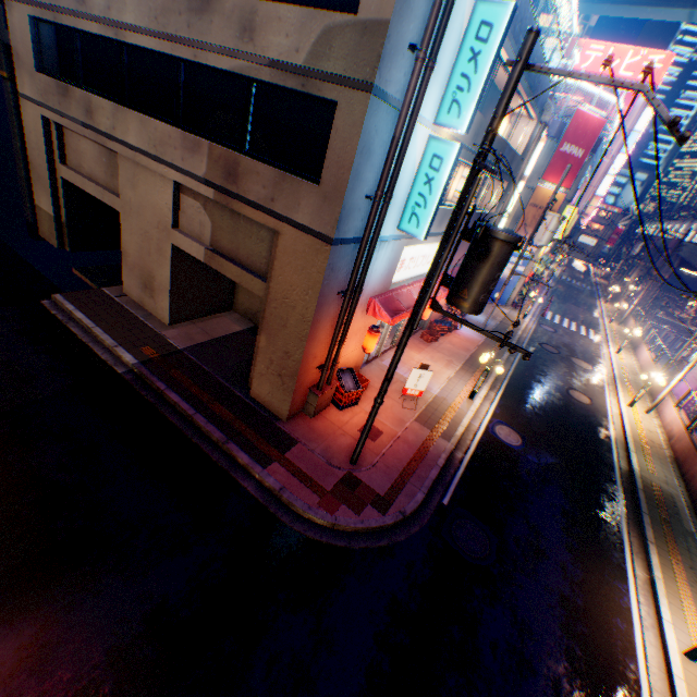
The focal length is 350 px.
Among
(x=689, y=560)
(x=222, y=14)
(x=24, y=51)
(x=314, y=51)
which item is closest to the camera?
(x=314, y=51)

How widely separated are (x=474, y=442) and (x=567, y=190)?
863 inches

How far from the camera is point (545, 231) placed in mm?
18469

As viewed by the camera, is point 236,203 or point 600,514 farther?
point 600,514

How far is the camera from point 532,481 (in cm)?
1208

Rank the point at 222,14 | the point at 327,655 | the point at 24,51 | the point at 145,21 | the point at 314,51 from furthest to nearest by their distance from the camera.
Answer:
the point at 24,51 > the point at 145,21 > the point at 222,14 > the point at 314,51 > the point at 327,655

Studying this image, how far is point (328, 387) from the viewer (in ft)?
37.1

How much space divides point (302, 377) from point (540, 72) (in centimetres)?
836

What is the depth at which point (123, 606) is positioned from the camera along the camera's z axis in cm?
621

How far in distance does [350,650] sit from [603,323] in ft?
127

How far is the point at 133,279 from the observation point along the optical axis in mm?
13922

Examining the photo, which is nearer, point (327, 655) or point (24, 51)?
point (327, 655)

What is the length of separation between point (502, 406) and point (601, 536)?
5.99 metres

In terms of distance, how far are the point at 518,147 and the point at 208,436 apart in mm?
20309

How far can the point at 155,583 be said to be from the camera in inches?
261

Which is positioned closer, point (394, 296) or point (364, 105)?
point (364, 105)

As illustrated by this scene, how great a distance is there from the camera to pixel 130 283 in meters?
14.2

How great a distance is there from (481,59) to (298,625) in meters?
12.9

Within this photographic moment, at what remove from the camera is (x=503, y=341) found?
655 centimetres

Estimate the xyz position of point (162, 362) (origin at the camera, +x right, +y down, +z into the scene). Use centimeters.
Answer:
(-619, 45, 1162)

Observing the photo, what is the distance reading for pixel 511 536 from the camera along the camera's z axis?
32.4 feet

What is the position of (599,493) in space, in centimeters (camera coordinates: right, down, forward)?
(905, 524, 1256)

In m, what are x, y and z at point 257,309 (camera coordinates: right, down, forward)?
(-3.92, -1.67, 15.04)
